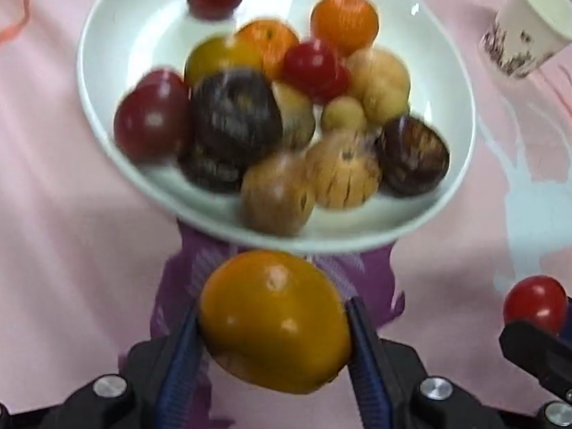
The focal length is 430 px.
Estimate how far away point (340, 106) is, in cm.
24.1
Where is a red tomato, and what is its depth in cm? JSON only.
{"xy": [536, 301], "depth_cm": 13.9}
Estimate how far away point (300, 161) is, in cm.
19.9
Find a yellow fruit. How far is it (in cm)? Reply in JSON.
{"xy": [273, 322], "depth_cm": 9.7}
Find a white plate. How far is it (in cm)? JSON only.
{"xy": [141, 27], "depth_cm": 25.6}
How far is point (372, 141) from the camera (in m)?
0.238
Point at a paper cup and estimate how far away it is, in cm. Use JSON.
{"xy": [540, 21], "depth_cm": 25.9}
